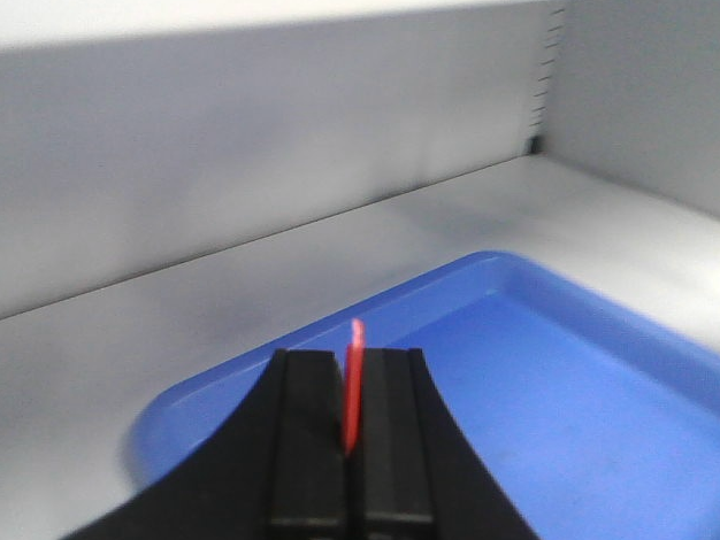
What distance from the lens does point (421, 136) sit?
25.51 inches

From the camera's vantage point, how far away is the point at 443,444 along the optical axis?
85mm

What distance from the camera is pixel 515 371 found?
0.403 metres

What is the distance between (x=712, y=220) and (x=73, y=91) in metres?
0.638

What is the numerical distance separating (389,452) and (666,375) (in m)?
0.373

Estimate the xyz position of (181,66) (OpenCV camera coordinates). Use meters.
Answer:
(-0.144, -0.165, 0.450)

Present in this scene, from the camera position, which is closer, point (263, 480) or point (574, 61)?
point (263, 480)

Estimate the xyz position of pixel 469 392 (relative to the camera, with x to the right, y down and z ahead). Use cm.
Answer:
(7.3, 8.1, 38.3)

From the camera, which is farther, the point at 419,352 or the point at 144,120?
the point at 144,120

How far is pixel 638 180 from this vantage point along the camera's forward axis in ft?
2.274

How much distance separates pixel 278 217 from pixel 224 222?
6.0cm

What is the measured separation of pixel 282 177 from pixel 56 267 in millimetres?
214

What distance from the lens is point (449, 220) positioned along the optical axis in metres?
0.612

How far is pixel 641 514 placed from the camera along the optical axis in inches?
12.16

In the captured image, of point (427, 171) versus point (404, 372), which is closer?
point (404, 372)

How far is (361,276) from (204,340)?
0.495 ft

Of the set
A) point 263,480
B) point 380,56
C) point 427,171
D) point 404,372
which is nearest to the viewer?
point 263,480

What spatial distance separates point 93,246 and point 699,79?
24.64 inches

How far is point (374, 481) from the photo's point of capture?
7.6cm

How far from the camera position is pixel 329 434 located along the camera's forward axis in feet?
0.285

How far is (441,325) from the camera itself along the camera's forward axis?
44.5 cm

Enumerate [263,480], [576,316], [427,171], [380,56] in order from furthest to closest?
[427,171], [380,56], [576,316], [263,480]

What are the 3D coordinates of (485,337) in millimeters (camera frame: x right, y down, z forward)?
(95, 51, 434)
